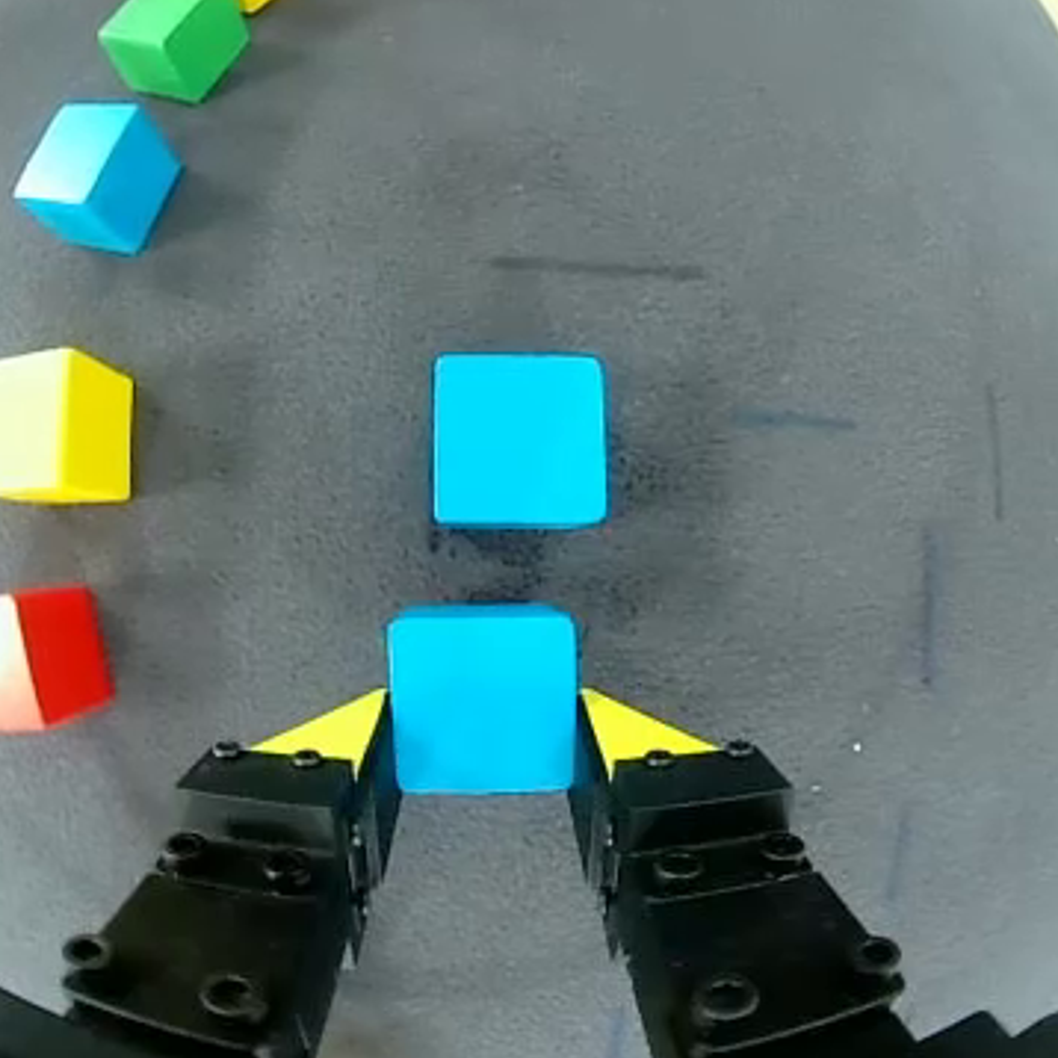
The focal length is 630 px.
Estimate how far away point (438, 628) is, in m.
0.092
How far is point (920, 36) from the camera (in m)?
0.161
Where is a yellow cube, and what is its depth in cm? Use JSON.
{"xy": [51, 406], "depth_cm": 10.3}
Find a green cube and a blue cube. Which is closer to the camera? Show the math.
Green cube: pixel (175, 36), depth ~ 12.2 cm
Blue cube: pixel (483, 678), depth ~ 9.1 cm
Compare the depths: 9.1 < 12.2
Closer to the camera: blue cube
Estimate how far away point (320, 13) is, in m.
0.151
